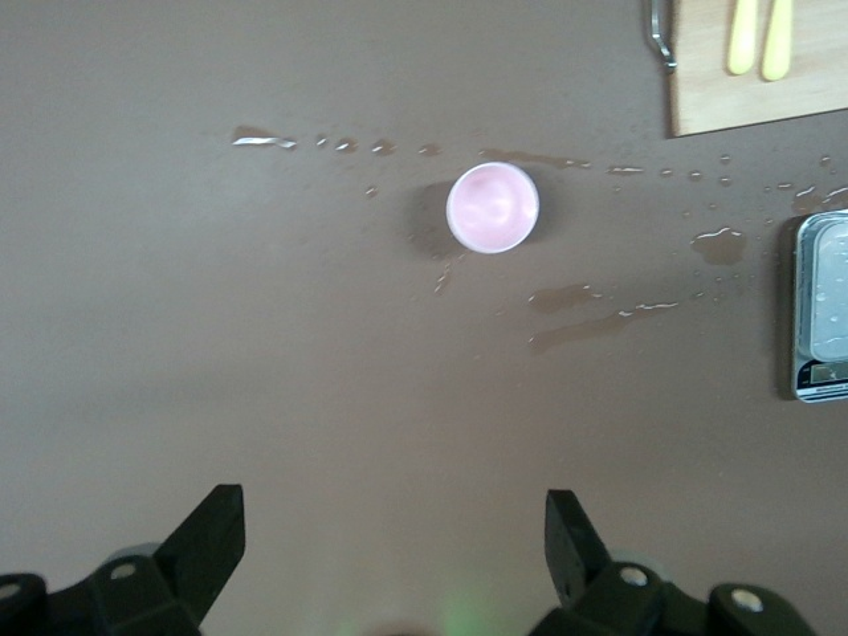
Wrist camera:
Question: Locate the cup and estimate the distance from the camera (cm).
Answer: (493,207), 49 cm

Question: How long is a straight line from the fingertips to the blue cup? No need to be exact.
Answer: no blue cup in view

